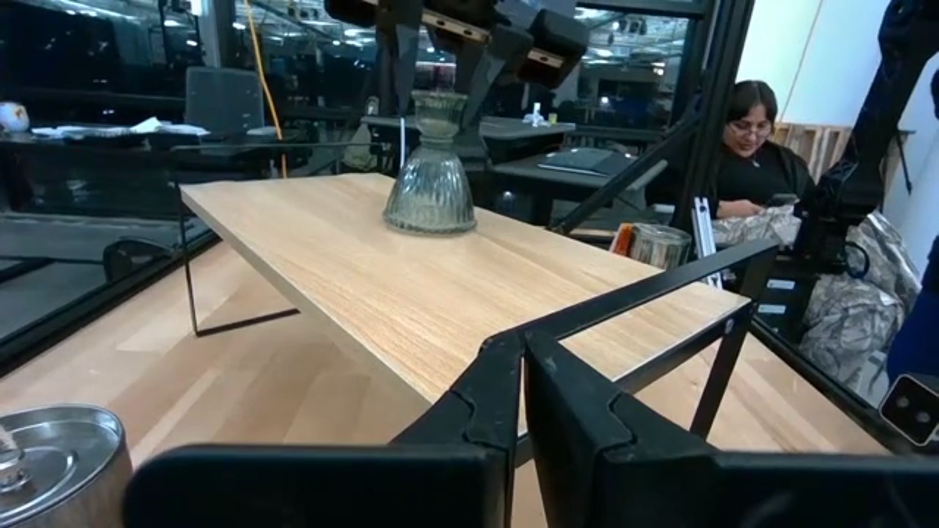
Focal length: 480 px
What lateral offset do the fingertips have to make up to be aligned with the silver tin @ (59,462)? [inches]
About 7.3 inches left, I think.
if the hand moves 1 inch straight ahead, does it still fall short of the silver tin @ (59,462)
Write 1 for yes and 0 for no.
1
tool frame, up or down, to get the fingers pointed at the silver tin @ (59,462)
Move down.
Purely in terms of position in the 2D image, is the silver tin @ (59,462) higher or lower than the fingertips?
The silver tin @ (59,462) is lower in the 2D image.
